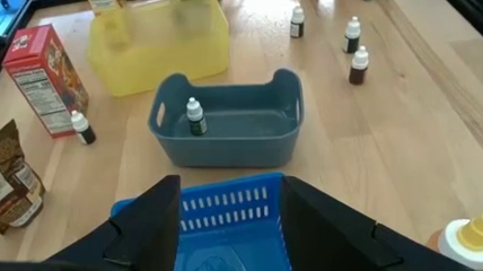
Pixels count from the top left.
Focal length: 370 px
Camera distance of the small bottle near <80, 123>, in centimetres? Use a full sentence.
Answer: The small bottle near <80, 123> has a depth from the camera of 43.3 cm.
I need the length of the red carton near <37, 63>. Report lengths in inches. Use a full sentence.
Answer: The real-world length of the red carton near <37, 63> comes to approximately 5.3 in.
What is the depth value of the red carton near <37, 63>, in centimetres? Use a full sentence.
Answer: The red carton near <37, 63> is at a depth of 39.2 cm.
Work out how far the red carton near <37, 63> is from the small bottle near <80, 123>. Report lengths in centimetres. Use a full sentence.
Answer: A straight line from the red carton near <37, 63> to the small bottle near <80, 123> would be 8.3 cm long.
